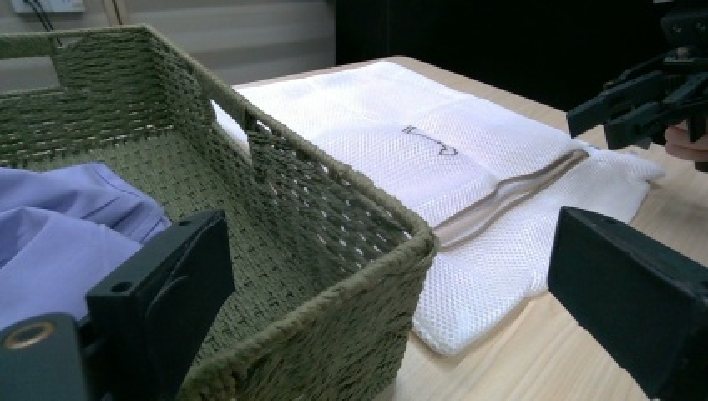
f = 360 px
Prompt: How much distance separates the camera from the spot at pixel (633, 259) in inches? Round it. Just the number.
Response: 3

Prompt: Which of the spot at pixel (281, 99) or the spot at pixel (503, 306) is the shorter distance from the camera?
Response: spot at pixel (503, 306)

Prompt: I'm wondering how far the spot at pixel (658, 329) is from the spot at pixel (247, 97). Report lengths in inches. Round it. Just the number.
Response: 21

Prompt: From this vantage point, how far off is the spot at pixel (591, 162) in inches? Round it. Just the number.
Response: 16

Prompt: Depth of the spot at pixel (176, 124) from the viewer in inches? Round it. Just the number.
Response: 16

